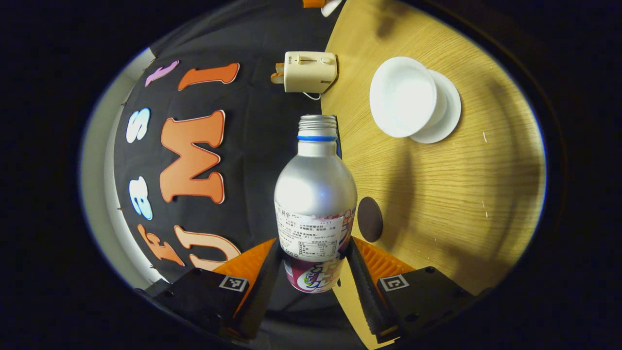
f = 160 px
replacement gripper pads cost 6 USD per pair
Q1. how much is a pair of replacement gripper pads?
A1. 6 USD

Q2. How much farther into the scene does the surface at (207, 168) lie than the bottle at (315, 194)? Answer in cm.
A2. 34.3 centimetres

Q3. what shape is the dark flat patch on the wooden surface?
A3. oval

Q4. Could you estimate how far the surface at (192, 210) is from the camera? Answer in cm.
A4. 40.8 centimetres

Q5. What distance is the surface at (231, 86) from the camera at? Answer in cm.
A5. 47.3 centimetres

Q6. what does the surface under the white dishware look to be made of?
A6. light wood

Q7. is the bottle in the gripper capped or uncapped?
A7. uncapped

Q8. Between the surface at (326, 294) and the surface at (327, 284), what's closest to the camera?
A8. The surface at (327, 284)

